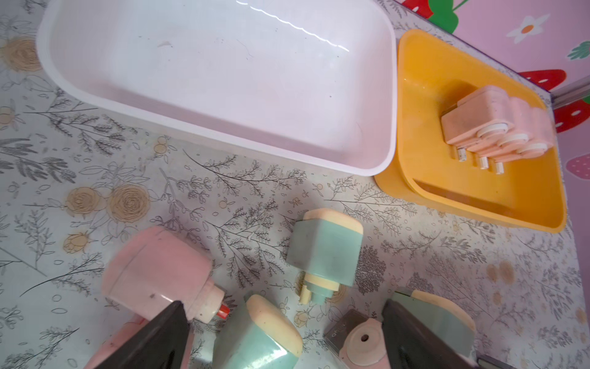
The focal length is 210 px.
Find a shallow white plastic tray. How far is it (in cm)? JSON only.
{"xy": [267, 76], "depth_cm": 29.7}
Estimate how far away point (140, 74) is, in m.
0.249
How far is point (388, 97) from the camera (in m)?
0.274
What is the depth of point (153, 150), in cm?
23.8
